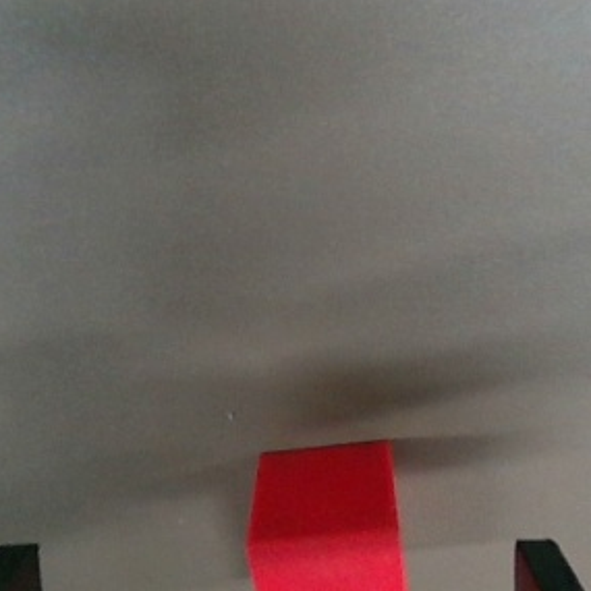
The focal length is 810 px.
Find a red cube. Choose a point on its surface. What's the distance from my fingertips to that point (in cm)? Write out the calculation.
Where the fingertips would meet: pixel (279, 554), depth ≈ 16.4 cm
Red cube: pixel (324, 529), depth ≈ 18.3 cm
Ahead = object depth - fingertip depth = 18.3 - 16.4 = 1.9 cm
Right of the fingertips ≈ 0.9 cm
Down from the fingertips ≈ 0.1 cm
Straight-line distance = √(ahead² + right² + down²) = √(1.9² + 0.9² + 0.1²) = 2.1 cm
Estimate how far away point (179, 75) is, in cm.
17.3
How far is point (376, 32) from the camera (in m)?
0.169
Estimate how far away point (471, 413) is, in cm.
20.6
